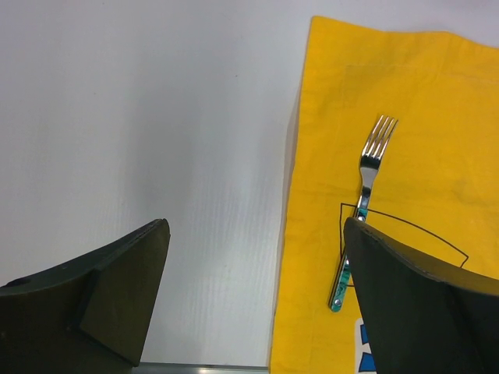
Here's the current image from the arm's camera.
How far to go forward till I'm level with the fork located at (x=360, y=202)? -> approximately 11.7 cm
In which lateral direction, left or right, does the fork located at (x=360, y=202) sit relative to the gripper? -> right
